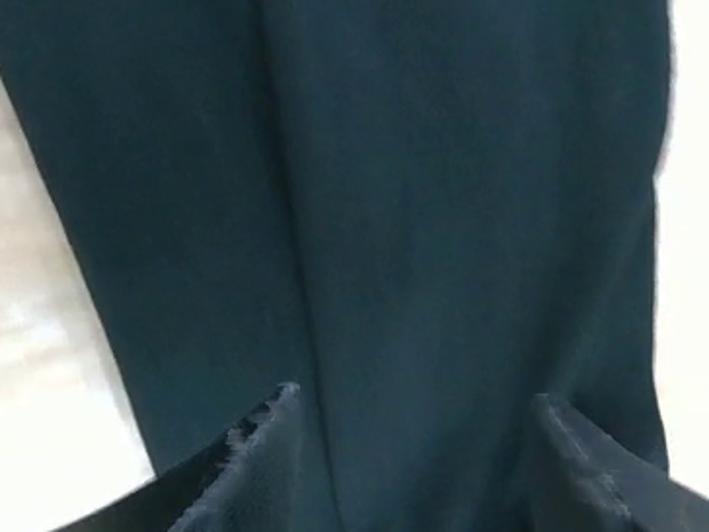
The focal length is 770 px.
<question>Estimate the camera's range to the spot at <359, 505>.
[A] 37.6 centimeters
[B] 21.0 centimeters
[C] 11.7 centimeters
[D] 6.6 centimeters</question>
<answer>B</answer>
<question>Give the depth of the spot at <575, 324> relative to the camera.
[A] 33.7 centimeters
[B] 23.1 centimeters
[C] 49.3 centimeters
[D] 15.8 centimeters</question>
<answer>B</answer>
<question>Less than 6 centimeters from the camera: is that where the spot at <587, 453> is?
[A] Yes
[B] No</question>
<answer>B</answer>
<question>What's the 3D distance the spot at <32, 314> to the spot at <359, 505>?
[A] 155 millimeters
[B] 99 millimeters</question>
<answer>B</answer>
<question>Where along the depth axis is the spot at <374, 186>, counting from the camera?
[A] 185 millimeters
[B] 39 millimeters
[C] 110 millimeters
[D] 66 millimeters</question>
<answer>A</answer>
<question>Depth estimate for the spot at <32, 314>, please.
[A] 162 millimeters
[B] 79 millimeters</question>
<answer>A</answer>
